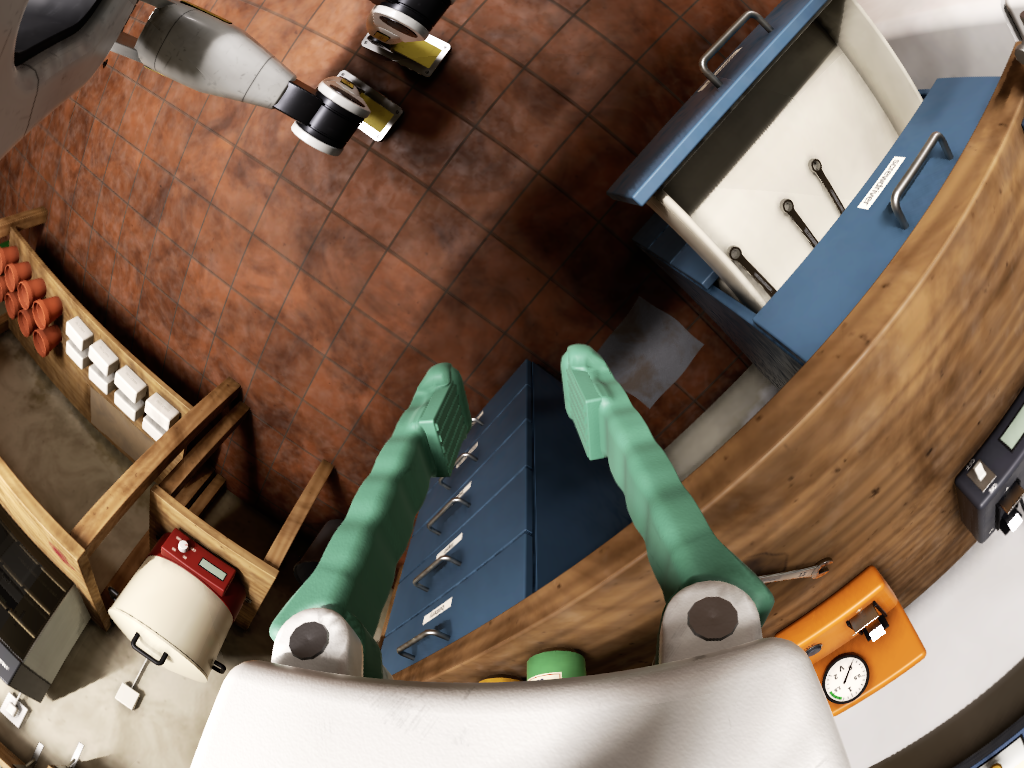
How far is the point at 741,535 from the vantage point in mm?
311

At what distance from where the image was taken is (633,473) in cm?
10.6

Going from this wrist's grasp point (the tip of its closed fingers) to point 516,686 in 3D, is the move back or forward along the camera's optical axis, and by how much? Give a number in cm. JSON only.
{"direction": "back", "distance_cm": 12.7}

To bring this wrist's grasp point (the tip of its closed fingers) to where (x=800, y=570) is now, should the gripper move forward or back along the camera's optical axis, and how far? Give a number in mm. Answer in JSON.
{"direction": "forward", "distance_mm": 157}

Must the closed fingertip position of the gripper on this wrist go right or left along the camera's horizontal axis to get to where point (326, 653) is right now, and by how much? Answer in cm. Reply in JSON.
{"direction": "left", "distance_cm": 3.6}

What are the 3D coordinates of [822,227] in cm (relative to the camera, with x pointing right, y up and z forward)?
(47.1, 23.7, 48.8)

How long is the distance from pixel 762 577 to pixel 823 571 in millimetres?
94

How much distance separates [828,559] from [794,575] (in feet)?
0.146

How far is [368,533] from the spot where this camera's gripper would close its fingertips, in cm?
9.4

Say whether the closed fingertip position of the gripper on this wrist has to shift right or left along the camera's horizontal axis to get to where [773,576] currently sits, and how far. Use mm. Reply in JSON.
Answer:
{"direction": "right", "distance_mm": 259}

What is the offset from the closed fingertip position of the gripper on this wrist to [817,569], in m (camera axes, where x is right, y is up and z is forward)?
(0.321, -0.193, 0.157)

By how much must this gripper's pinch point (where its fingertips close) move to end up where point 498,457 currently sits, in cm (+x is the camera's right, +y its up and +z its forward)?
(-3.0, -15.2, 70.3)

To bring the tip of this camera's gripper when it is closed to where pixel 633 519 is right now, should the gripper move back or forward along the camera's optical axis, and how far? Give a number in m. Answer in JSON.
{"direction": "back", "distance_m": 0.066}

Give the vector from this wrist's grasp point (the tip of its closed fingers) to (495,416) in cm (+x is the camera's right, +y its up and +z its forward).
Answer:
(-4.3, -8.0, 89.9)

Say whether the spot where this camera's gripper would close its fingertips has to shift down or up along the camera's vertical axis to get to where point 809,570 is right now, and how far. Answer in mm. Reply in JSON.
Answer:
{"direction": "down", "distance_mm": 192}

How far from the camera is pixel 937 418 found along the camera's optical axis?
25.3 centimetres

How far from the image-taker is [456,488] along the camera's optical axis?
99.3 cm

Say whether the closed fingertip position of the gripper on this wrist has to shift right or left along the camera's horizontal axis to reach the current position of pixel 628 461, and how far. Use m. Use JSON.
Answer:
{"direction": "right", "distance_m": 0.030}

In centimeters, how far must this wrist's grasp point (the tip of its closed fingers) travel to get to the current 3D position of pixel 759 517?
26.5
